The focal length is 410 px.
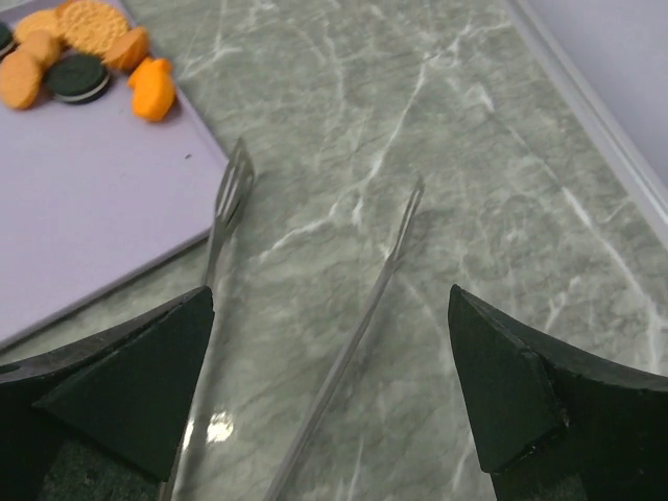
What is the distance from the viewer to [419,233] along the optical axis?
0.258 m

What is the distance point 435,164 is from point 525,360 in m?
0.217

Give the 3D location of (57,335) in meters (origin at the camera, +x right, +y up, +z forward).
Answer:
(-0.160, -0.049, 0.229)

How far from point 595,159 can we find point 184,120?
0.976 feet

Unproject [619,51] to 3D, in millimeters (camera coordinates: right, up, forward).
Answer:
(226, 160, 330)

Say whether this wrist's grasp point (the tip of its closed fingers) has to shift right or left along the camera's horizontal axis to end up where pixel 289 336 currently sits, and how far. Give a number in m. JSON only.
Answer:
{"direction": "left", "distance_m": 0.023}

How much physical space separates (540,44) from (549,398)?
0.360m

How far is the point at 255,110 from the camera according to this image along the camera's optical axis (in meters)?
0.311

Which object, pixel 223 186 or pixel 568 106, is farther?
pixel 568 106

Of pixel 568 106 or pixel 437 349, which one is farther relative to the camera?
pixel 568 106

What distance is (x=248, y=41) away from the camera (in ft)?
1.145

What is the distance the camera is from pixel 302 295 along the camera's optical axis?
0.239 m

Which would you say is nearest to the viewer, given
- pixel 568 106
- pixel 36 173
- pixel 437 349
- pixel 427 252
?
pixel 437 349

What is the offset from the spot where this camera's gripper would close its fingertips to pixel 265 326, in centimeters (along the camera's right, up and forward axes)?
(-3.7, -2.5, 8.1)

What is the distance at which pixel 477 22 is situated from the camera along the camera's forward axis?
35.8 centimetres

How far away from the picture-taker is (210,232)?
25.7 cm

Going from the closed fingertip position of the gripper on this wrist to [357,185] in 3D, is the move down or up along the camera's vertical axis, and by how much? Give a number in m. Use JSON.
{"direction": "up", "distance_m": 0.061}

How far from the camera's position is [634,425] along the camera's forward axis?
0.173 ft

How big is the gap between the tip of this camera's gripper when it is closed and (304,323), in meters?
0.087

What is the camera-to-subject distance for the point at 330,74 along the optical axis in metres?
0.328

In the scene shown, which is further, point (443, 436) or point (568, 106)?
point (568, 106)

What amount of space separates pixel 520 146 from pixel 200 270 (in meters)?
0.233

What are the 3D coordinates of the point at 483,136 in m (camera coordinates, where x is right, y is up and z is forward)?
(0.103, 0.081, 0.296)

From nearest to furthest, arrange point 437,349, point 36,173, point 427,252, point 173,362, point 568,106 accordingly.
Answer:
1. point 173,362
2. point 437,349
3. point 427,252
4. point 36,173
5. point 568,106

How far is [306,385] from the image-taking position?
0.705 feet

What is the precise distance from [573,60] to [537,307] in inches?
9.29
